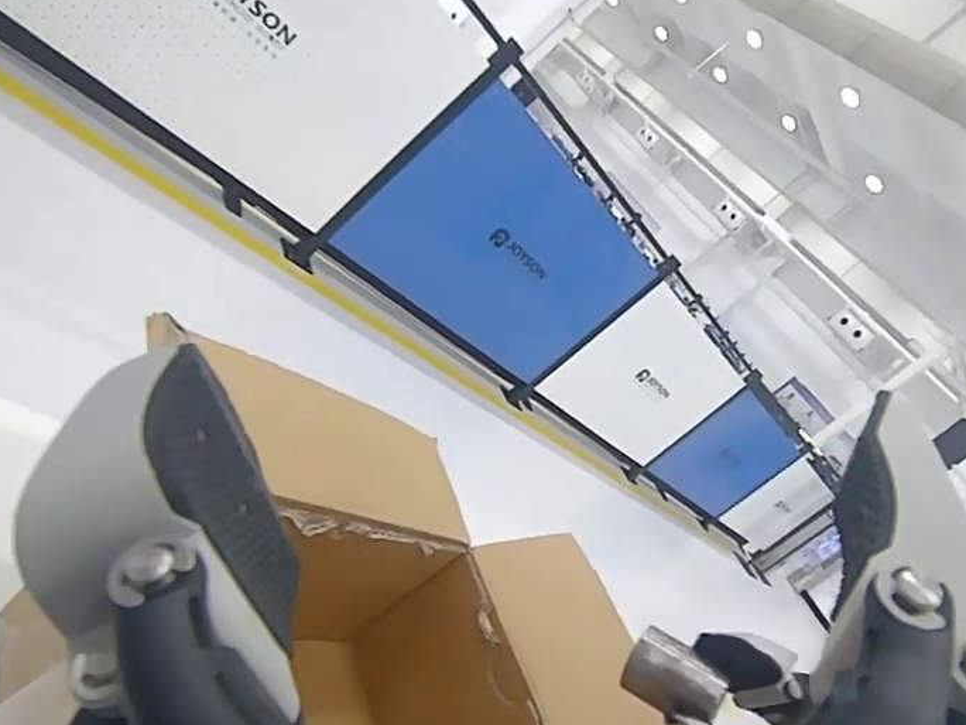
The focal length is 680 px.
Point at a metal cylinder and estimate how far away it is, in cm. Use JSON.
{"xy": [661, 674], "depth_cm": 35.4}
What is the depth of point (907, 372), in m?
8.066
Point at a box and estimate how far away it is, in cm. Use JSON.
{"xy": [473, 663], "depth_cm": 56.3}
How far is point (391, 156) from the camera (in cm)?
255.4
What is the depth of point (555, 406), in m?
3.964
